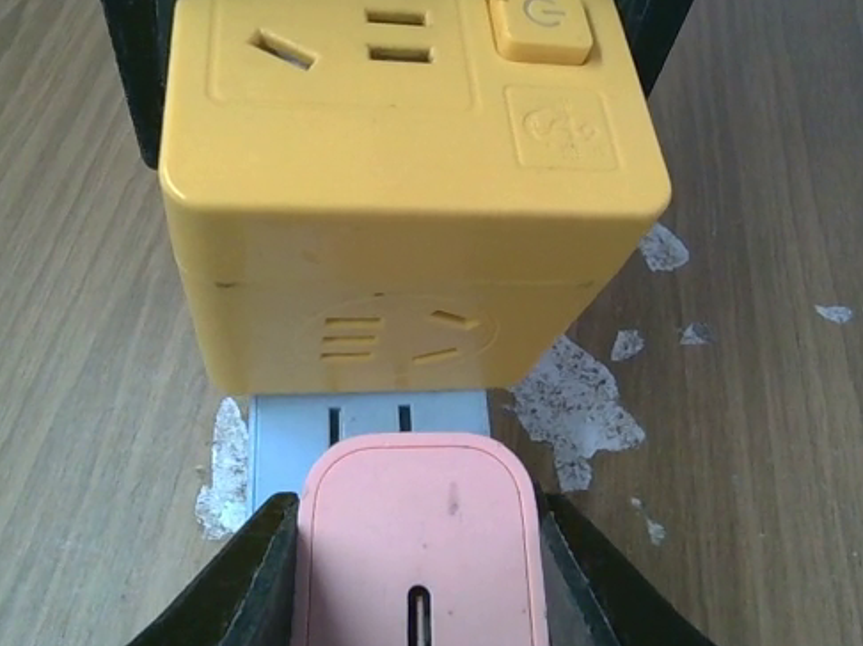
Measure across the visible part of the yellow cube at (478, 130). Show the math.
Actual size ≈ 5.7 cm
Endpoints: (164, 130), (652, 130)
Apparent size = 652 − 164 = 488 px
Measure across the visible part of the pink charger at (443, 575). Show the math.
Actual size ≈ 2.7 cm
Endpoints: (297, 575), (540, 575)
Apparent size = 540 − 297 = 243 px
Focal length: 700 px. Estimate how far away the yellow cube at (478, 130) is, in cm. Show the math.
Depth = focal length × actual size ÷ apparent size = 700 × 5.7 ÷ 488 = 8.2 cm
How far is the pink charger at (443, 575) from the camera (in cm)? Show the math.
Depth = focal length × actual size ÷ apparent size = 700 × 2.7 ÷ 243 = 7.8 cm
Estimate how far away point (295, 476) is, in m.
0.123
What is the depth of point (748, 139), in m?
0.217
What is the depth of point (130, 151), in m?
0.220
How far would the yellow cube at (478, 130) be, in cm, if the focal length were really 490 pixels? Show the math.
Depth = focal length × actual size ÷ apparent size = 490 × 5.7 ÷ 488 = 5.7 cm
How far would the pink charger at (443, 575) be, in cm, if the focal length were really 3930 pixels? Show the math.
Depth = focal length × actual size ÷ apparent size = 3930 × 2.7 ÷ 243 = 43.7 cm
